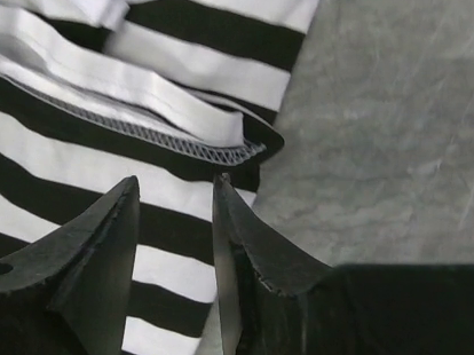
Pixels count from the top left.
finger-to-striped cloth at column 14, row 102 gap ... 8.6 cm
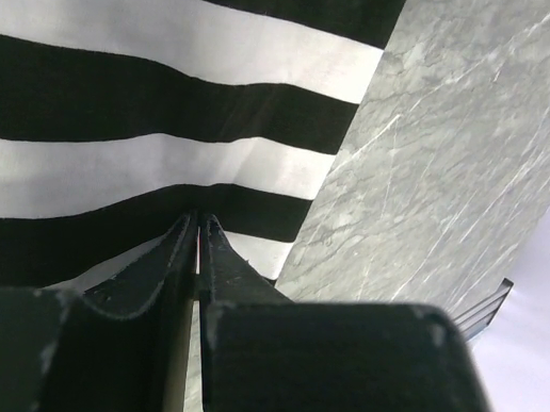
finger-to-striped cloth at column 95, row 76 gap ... 7.1 cm
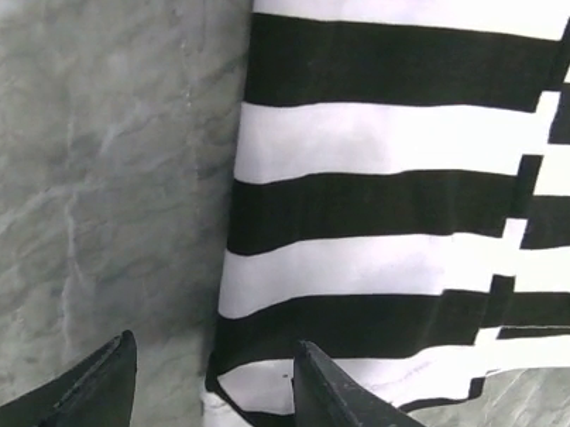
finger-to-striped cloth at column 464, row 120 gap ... 9.4 cm
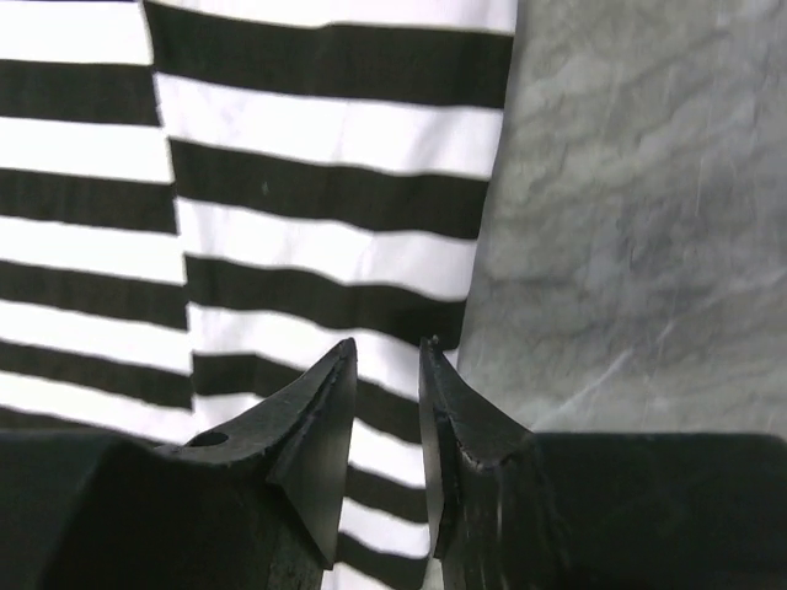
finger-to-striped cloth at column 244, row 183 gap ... 7.4 cm
